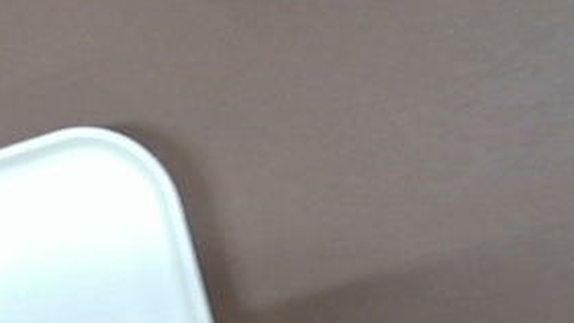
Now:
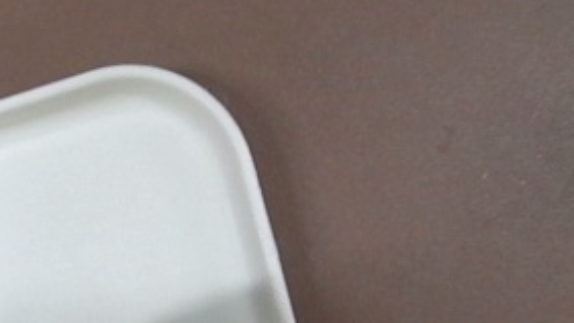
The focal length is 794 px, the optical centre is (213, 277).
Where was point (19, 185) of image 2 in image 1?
[5, 216]
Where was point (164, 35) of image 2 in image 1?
[115, 97]
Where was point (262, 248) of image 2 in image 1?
[188, 272]
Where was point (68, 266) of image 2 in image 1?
[43, 280]
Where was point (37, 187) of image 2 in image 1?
[19, 218]
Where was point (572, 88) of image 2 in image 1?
[435, 142]
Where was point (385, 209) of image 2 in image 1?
[287, 237]
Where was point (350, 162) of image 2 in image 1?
[260, 199]
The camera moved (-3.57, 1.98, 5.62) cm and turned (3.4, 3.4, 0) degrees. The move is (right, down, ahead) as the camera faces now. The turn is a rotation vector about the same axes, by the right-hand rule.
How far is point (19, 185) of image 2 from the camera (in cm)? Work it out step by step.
Same point in image 1: (5, 216)
Lens distortion: small
Without the rotation = (5, 216) rotated by (-3.4, -3.4, 0) degrees = (-46, 263)
Shift in y = 263 - 185 = 78 px
Pixels from centre = 263 - 277 = -14 px
Depth = (focal length · move down - pixels from centre · move ahead) / shift = (794 · 1.98 - (-14) · 5.62) / 78 = (1572.12 - (-78.68)) / 78 = 1650.8 / 78 = 21.2 cm
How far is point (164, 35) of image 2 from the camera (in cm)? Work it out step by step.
Same point in image 1: (115, 97)
Lens distortion: small
Without the rotation = (115, 97) rotated by (-3.4, -3.4, 0) degrees = (68, 145)
Shift in y = 145 - 35 = 110 px
Pixels from centre = 145 - 277 = -132 px
Depth = (focal length · move down - pixels from centre · move ahead) / shift = (794 · 1.98 - (-132) · 5.62) / 110 = (1572.12 - (-741.84)) / 110 = 2313.96 / 110 = 21.0 cm
